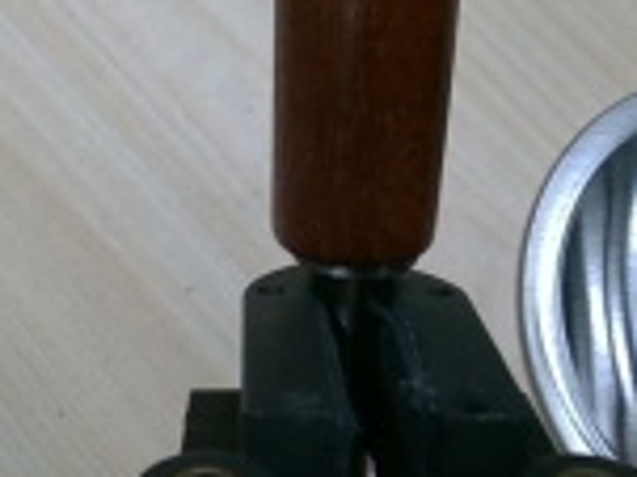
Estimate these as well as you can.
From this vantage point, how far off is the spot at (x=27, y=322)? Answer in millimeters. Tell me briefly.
Looks like 218mm.
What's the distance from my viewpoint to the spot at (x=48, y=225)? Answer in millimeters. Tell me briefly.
227mm or so.
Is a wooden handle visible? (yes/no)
Yes.
